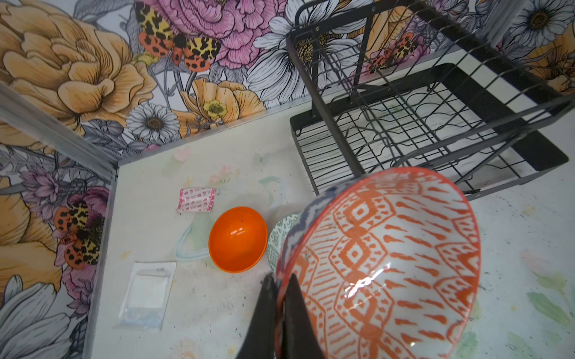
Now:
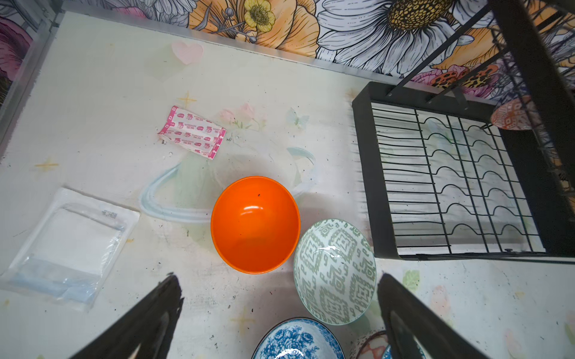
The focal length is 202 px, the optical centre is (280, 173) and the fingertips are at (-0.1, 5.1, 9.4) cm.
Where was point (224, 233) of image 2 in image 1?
[221, 254]
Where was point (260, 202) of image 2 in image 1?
[240, 225]
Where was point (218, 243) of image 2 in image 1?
[218, 262]
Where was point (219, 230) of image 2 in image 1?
[217, 253]
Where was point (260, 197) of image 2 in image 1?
[239, 222]
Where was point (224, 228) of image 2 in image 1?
[220, 251]
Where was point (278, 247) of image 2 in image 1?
[258, 249]
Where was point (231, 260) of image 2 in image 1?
[228, 269]
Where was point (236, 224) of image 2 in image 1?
[228, 245]
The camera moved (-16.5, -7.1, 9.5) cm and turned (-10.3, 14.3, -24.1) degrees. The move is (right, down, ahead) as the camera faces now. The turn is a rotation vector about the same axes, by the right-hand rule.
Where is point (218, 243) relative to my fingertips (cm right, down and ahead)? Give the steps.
Same point in image 1: (218, 262)
Lens distortion: small
Without the rotation = (218, 262) rotated by (10.3, -14.3, 24.1) degrees = (136, 185)
Shift in x = 136 - 218 = -82 px
Pixels from centre = 136 - 280 = -144 px
Depth = (focal length * move right - pixels from centre * move ahead) / shift = (202 * (-16.5) - (-144) * 9.5) / (-82) = (-3333 - (-1368)) / (-82) = -1965 / (-82) = 24.0 cm
Right of the camera ~ -7.3 cm
Down from the camera ~ 7.9 cm
Offset = (right, down, depth) - fingertips = (-7.3, 7.9, 24.0) - (-0.1, 5.1, 9.4) = (-7.2, 2.8, 14.6) cm
Would the fingertips close on that exact spot? no
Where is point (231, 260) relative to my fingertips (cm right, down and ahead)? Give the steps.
Same point in image 1: (228, 269)
Lens distortion: small
Without the rotation = (228, 269) rotated by (10.3, -14.3, 24.1) degrees = (145, 196)
Shift in x = 145 - 231 = -86 px
Pixels from centre = 145 - 280 = -135 px
Depth = (focal length * move right - pixels from centre * move ahead) / shift = (202 * (-16.5) - (-135) * 9.5) / (-86) = (-3333 - (-1282.5)) / (-86) = -2050.5 / (-86) = 23.8 cm
Right of the camera ~ -5.8 cm
Down from the camera ~ 9.7 cm
Offset = (right, down, depth) - fingertips = (-5.8, 9.7, 23.8) - (-0.1, 5.1, 9.4) = (-5.7, 4.6, 14.4) cm
Would the fingertips close on that exact spot? no
